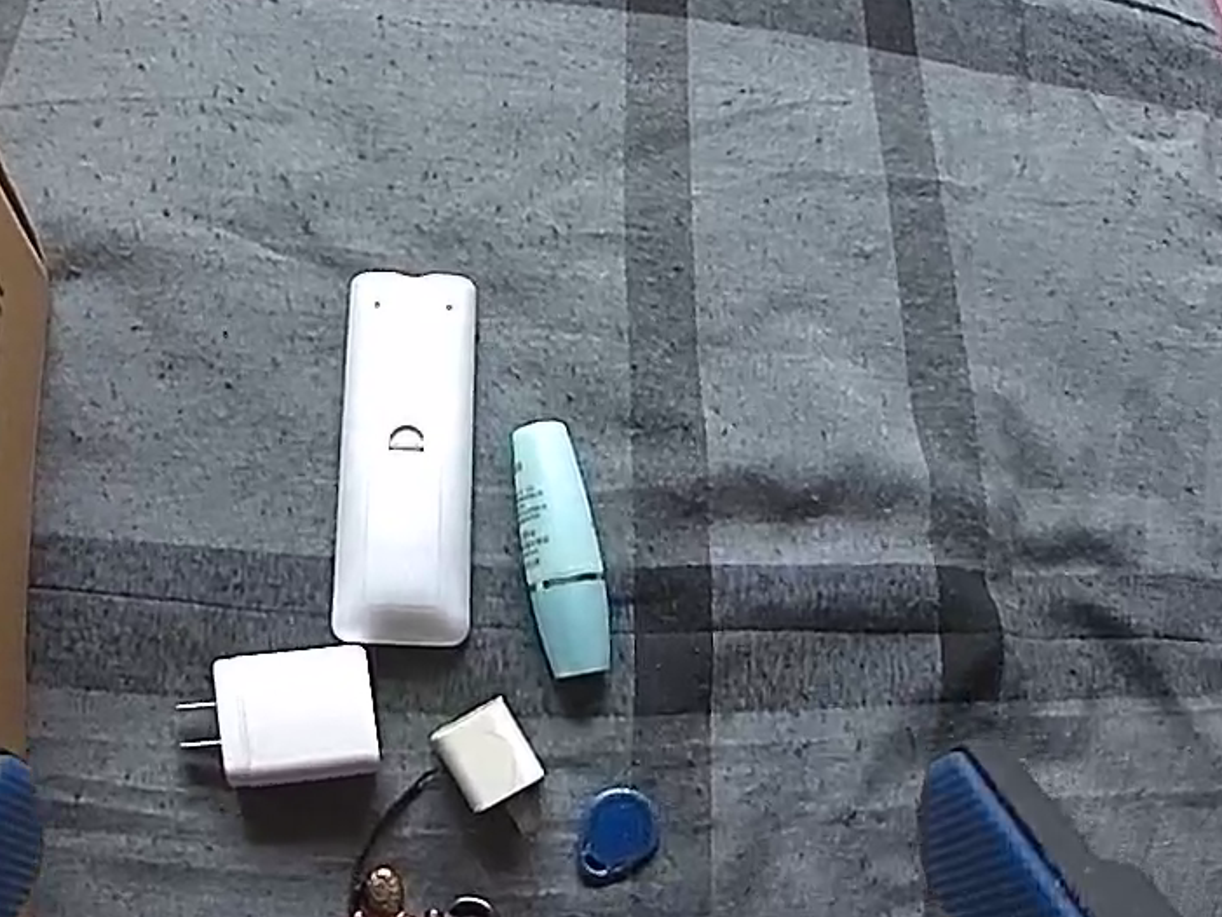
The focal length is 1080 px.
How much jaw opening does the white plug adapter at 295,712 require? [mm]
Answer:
50 mm
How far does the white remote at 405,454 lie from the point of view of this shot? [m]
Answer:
0.364 m
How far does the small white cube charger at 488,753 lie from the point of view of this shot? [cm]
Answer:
33.1 cm
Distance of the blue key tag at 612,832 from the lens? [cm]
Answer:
34.1 cm
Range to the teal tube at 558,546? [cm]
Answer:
35.4 cm
